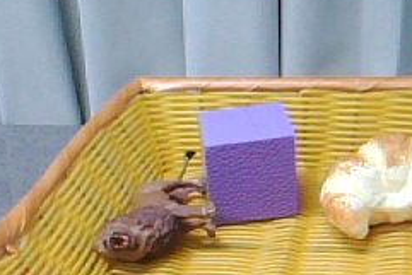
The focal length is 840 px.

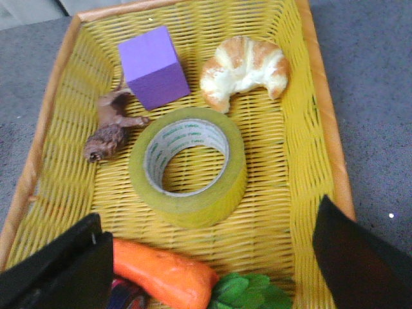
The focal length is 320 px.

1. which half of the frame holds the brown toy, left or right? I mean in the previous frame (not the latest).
Left.
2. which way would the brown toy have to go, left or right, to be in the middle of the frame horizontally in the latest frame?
Right.
